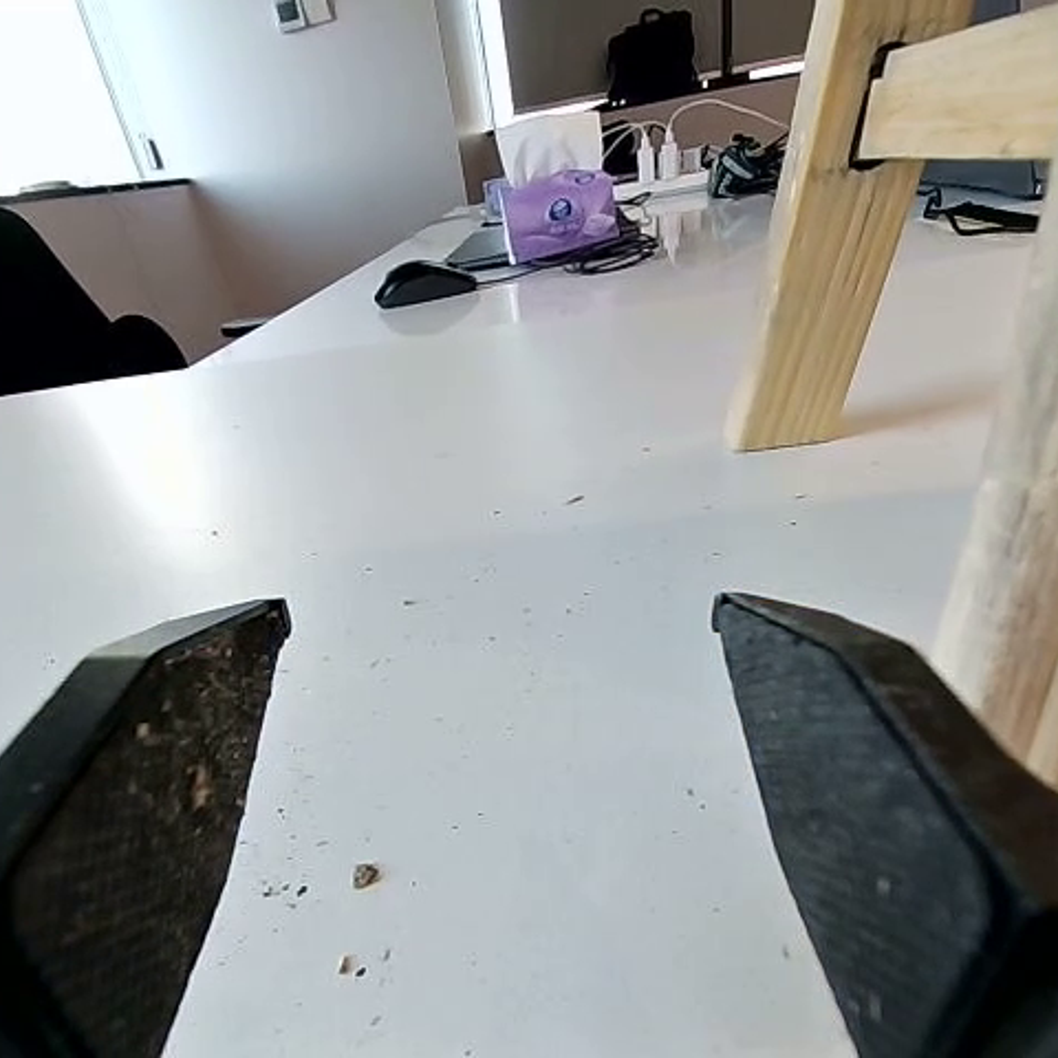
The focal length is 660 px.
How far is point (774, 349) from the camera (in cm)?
24.9
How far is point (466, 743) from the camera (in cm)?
16.3
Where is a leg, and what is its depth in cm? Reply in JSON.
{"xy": [840, 219], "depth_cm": 21.8}
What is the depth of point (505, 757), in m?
0.158
